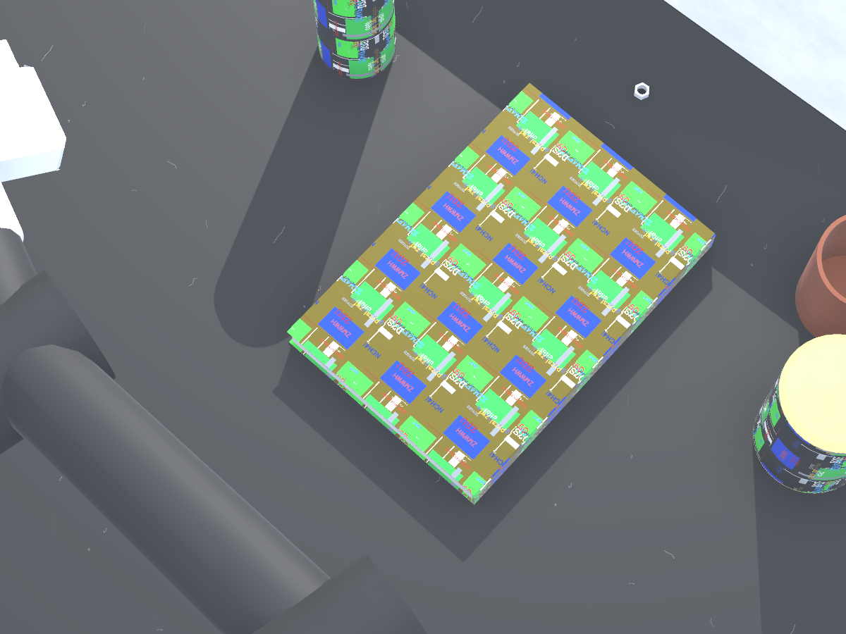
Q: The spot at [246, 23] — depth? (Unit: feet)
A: 4.6 feet
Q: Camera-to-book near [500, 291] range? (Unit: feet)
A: 4.3 feet
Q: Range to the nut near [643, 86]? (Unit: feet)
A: 4.5 feet
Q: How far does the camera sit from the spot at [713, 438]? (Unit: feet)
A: 4.3 feet
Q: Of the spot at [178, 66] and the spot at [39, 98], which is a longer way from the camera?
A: the spot at [178, 66]
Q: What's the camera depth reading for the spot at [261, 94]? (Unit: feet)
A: 4.6 feet
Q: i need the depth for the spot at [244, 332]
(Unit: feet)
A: 4.4 feet
